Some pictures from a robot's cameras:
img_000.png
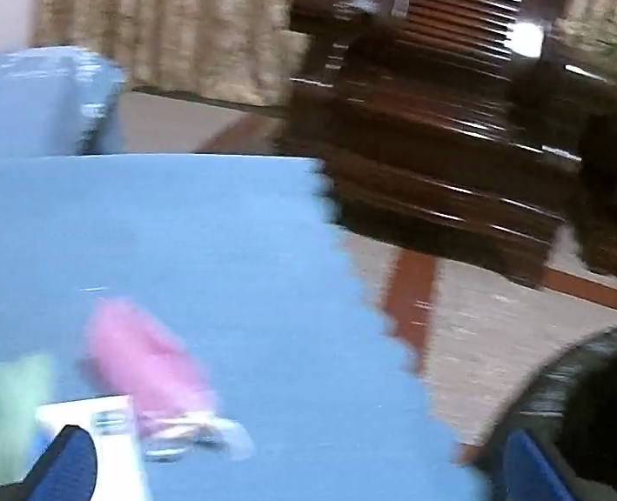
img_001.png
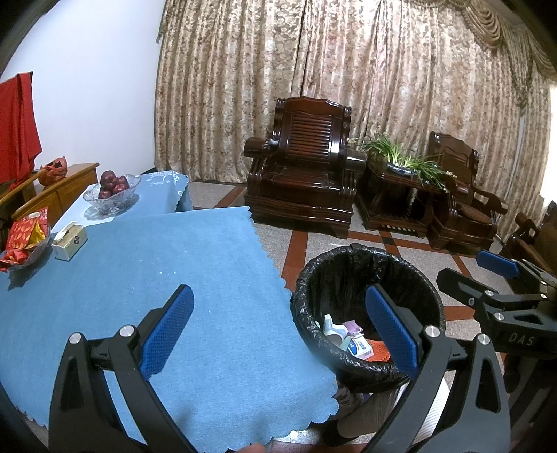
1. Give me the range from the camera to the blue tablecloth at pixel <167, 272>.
1.4 feet.
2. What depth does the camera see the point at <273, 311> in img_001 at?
1.2 feet.
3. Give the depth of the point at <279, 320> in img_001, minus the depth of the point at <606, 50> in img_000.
-3.9 feet.
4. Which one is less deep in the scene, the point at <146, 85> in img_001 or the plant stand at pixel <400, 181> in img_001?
The plant stand at pixel <400, 181> in img_001.
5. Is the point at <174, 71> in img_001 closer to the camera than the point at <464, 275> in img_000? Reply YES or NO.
NO.
